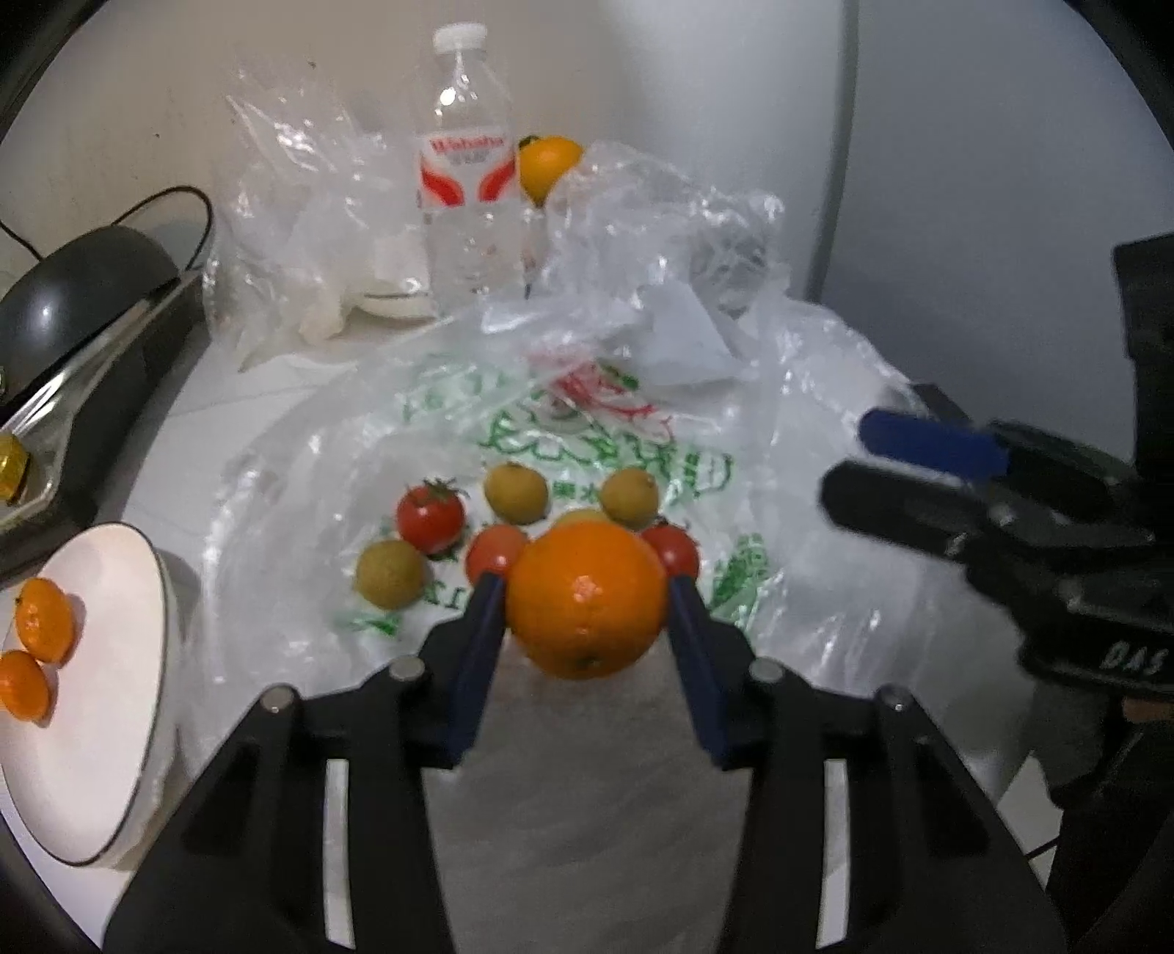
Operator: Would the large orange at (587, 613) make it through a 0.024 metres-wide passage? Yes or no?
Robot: No.
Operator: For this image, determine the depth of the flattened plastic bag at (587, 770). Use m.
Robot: 0.116
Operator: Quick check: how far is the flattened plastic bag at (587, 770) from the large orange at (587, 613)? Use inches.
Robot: 2.4
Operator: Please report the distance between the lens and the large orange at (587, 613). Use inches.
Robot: 4.0
